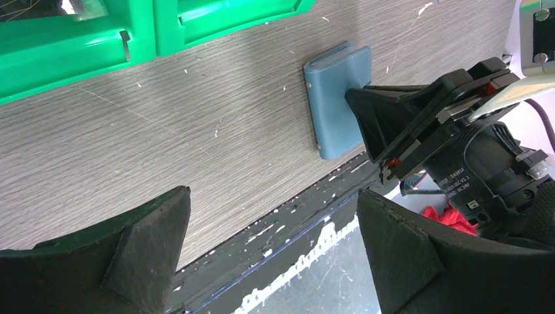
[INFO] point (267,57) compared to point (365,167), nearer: point (267,57)
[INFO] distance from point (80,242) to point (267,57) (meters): 0.207
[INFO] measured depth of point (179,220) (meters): 0.131
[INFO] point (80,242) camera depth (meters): 0.076
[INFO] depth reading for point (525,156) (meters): 0.183
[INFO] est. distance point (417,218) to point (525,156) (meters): 0.144
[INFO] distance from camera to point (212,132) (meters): 0.241
